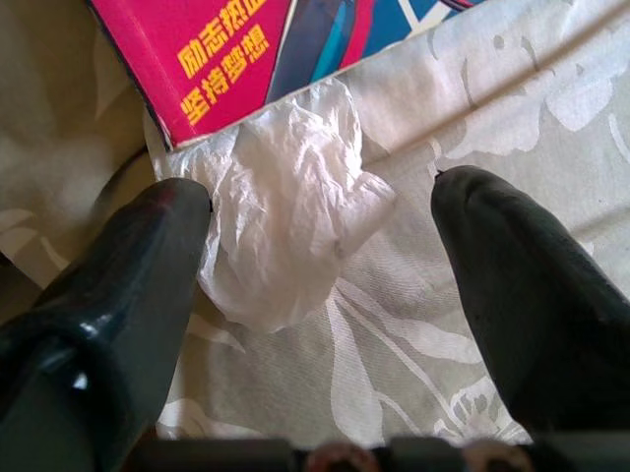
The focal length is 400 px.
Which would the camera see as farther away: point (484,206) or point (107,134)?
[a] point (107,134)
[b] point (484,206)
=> [a] point (107,134)
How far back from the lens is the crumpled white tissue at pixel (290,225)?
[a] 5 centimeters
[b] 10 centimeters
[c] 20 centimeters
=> [b] 10 centimeters
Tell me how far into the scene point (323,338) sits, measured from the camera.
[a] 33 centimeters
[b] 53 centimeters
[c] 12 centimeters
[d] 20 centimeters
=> [c] 12 centimeters
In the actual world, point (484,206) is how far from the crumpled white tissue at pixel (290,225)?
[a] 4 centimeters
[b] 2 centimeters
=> [a] 4 centimeters
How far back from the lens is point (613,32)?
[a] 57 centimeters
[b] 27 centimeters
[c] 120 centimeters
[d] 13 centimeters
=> [d] 13 centimeters
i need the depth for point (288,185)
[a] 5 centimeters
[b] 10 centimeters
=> [b] 10 centimeters
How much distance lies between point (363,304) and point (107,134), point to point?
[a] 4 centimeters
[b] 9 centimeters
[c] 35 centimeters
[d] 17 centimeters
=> [b] 9 centimeters
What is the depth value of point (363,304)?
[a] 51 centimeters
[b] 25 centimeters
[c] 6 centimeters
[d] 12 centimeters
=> [d] 12 centimeters
